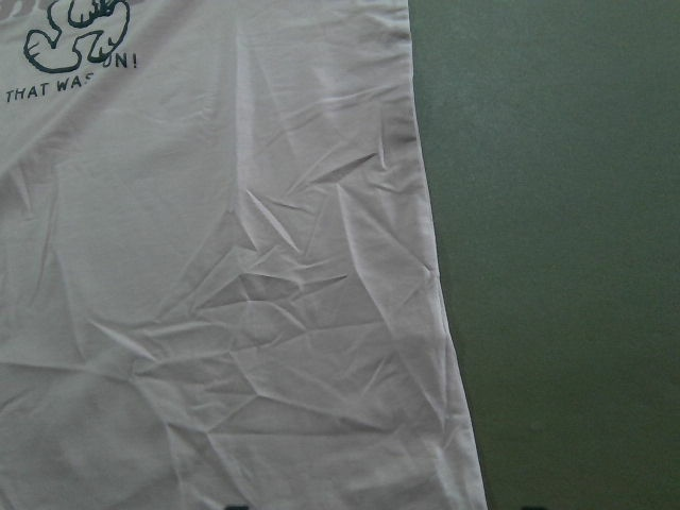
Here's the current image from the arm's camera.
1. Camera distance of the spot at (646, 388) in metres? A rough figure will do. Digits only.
0.22
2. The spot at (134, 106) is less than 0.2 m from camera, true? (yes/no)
no
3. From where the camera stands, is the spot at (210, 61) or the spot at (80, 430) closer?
spot at (80, 430)
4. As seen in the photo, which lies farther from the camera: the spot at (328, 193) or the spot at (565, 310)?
spot at (328, 193)
